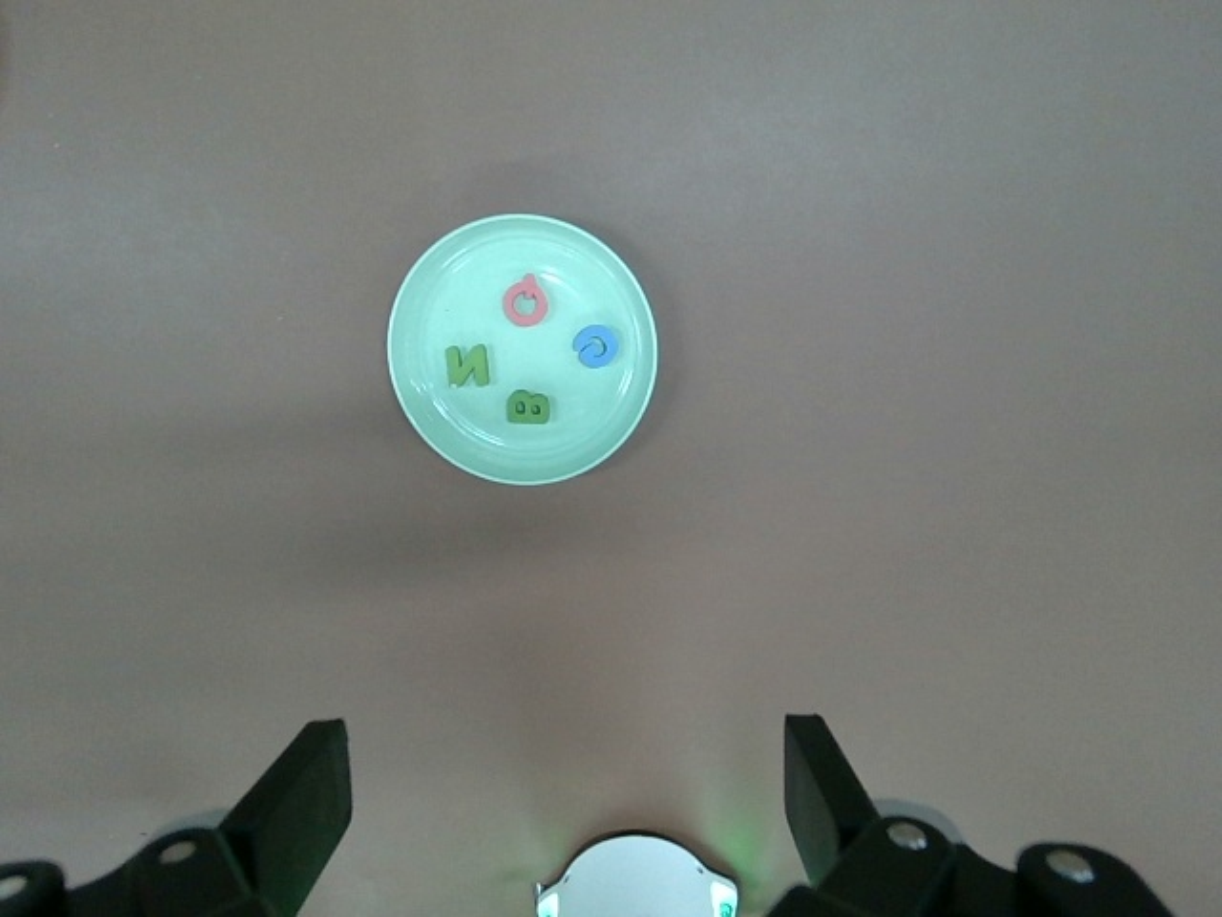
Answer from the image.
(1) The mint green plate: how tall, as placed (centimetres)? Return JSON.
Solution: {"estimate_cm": 2.0}
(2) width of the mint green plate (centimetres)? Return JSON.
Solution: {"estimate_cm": 19.6}
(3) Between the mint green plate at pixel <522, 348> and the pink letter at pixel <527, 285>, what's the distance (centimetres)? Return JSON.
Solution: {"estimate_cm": 4.7}
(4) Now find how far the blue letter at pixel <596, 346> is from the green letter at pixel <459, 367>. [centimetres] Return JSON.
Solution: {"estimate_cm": 10.6}
